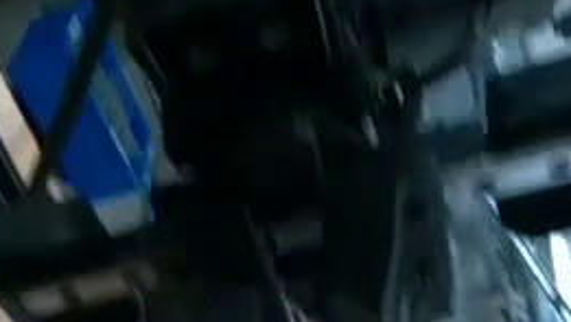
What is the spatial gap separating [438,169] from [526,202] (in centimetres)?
5.0

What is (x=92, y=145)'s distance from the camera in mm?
2057

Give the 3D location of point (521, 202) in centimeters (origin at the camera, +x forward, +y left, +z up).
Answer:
(21.1, -6.8, -1.2)

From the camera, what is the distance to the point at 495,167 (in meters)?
0.194

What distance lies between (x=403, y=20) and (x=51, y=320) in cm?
15.3

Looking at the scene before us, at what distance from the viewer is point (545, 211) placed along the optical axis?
21.1 centimetres

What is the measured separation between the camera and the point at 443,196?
0.175 m

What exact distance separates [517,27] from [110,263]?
0.161 metres

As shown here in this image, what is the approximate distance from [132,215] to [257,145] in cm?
4.6

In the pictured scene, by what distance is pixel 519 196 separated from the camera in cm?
21.0

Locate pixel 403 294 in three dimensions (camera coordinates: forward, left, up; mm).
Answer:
(185, -30, -35)

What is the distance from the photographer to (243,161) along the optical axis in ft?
0.595

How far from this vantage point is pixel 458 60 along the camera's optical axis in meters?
0.260

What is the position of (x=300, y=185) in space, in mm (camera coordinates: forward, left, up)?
(182, -3, -6)

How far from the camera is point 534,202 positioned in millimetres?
210

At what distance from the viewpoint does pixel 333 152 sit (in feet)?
0.605
